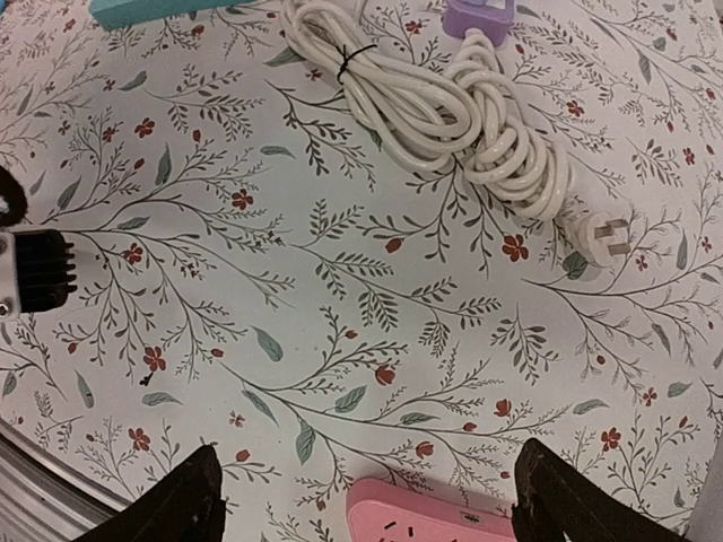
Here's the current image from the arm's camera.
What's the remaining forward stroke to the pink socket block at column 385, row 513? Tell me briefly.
That'd be 53 mm.
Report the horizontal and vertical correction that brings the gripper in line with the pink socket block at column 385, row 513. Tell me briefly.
Adjust 12 mm right and 122 mm down.
